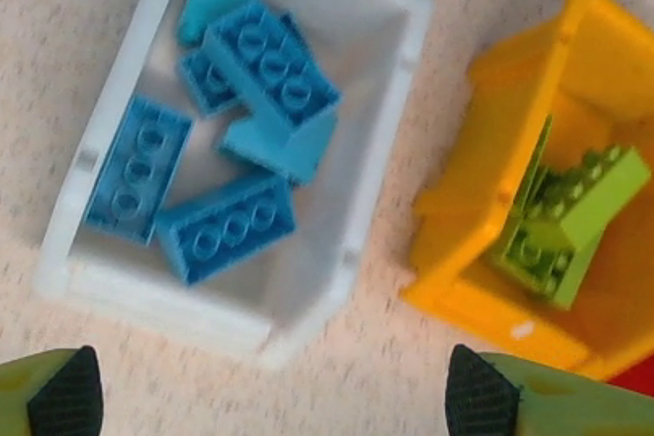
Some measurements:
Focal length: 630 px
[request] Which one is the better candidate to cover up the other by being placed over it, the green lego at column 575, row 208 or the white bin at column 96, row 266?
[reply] the white bin
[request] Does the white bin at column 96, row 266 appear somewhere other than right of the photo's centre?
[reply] yes
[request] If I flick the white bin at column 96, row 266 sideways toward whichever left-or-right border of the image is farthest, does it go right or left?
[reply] right
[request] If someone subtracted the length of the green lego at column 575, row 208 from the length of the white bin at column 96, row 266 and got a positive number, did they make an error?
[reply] no
